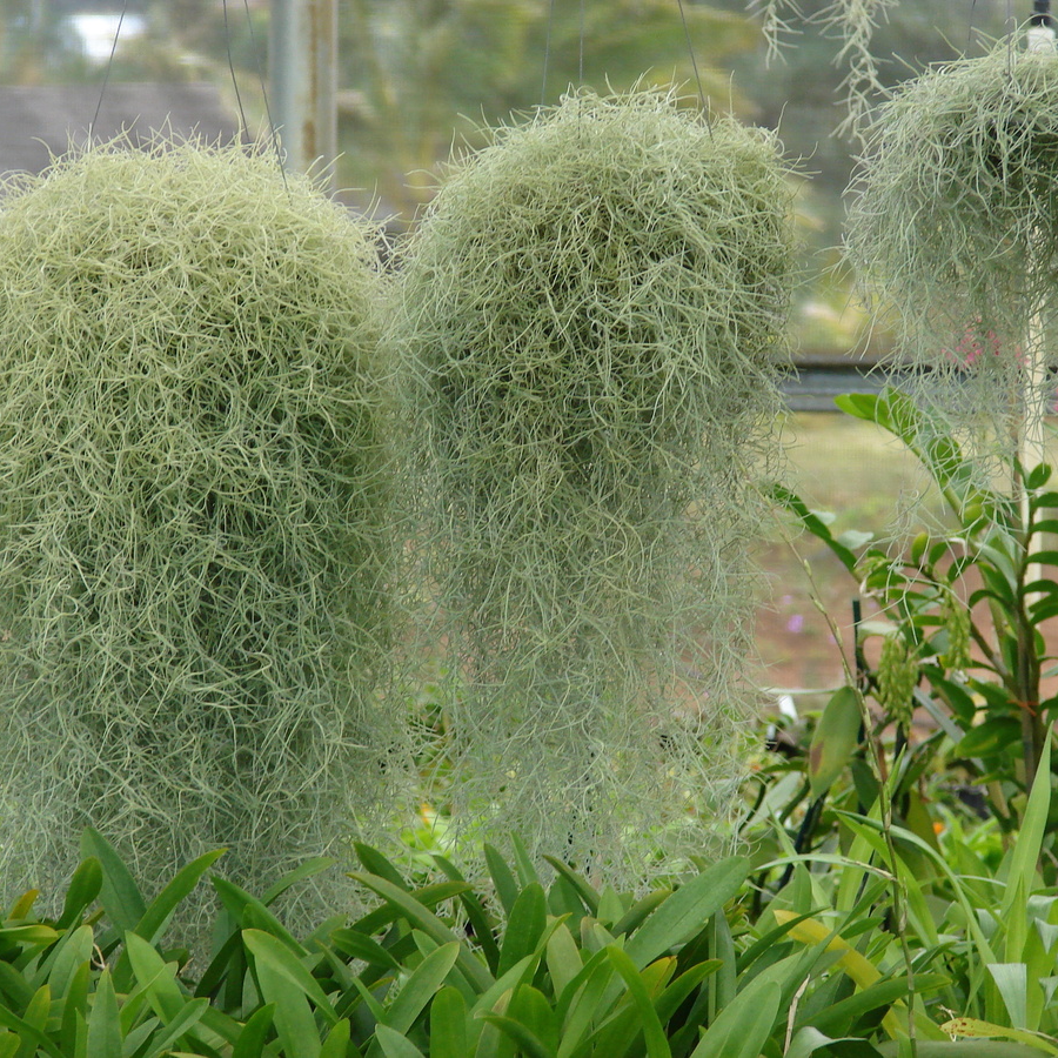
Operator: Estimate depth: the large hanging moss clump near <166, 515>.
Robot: The large hanging moss clump near <166, 515> sits 1.57 meters from the camera.
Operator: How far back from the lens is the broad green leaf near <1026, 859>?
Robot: The depth at the broad green leaf near <1026, 859> is 1.68 meters.
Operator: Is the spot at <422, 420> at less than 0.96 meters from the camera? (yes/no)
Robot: no
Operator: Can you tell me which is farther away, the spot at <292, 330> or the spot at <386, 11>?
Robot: Given the spot at <292, 330> and the spot at <386, 11>, the farther one from the lens is the spot at <386, 11>.
